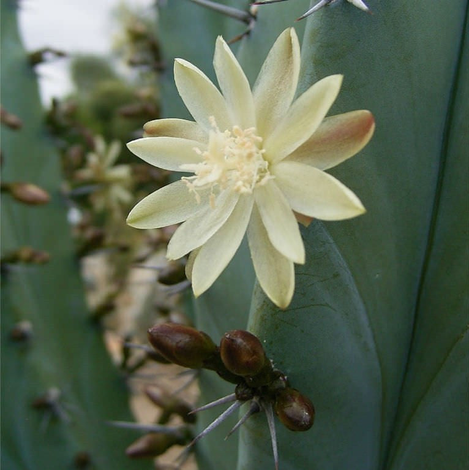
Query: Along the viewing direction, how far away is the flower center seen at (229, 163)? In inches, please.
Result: approximately 4.2 inches
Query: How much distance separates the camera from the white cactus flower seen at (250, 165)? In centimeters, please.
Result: approximately 10.6 centimeters
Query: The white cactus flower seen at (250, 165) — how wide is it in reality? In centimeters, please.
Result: approximately 3.1 centimeters
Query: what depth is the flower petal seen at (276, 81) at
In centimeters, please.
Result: approximately 10.5 centimeters
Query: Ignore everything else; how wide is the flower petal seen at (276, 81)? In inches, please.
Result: approximately 0.2 inches
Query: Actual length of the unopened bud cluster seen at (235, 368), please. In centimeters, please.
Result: approximately 2.0 centimeters
